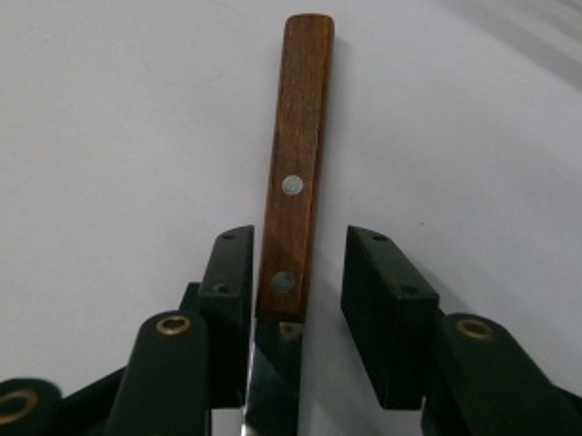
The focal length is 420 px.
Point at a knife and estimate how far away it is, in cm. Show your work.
Location: (288, 238)
Opposite edges: (263, 234), (313, 238)
Span in the image = √((313 - 263)² + (238 - 234)²) = 50 px
Real span ≈ 1.1 cm
Distance = focal length · real span / span in the image = 420 · 1.1 / 50 = 9.2 cm
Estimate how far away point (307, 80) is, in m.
0.12
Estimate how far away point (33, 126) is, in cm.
14.6
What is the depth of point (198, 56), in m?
0.15
